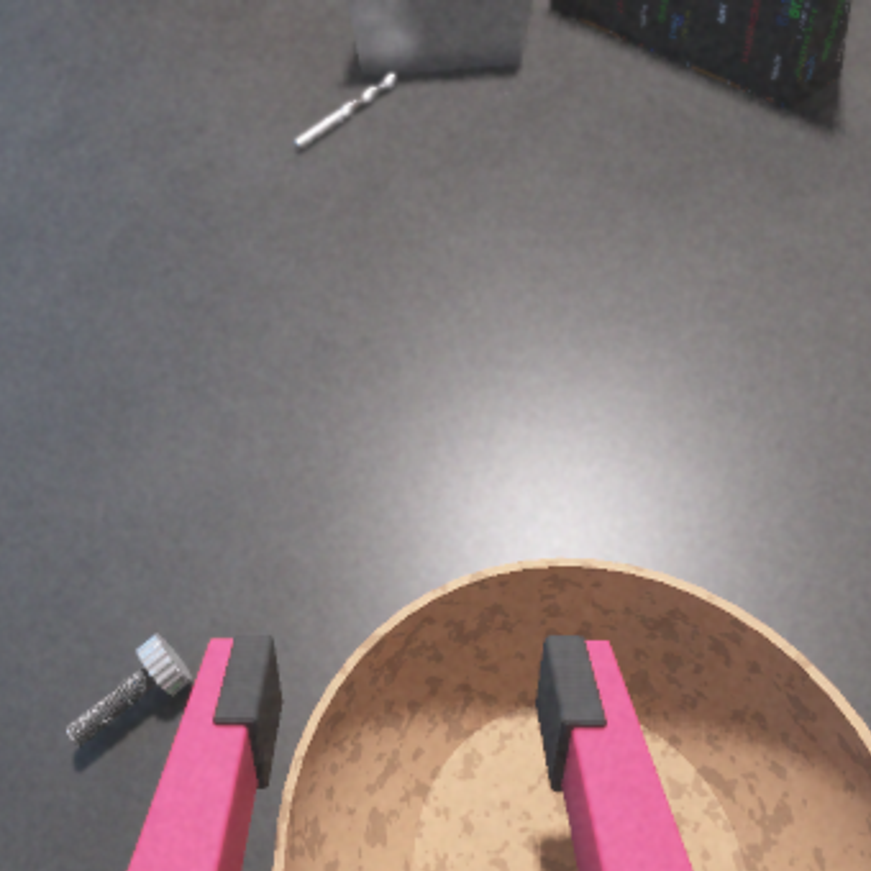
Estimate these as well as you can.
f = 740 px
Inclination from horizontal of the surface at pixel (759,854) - 48°
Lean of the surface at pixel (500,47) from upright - 0°
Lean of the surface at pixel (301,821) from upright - 10°
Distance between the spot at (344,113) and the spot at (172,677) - 24.0cm
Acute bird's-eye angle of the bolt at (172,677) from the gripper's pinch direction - 40°
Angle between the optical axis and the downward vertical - 36°
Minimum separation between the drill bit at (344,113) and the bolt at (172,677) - 20.9cm
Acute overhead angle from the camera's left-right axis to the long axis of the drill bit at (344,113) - 45°
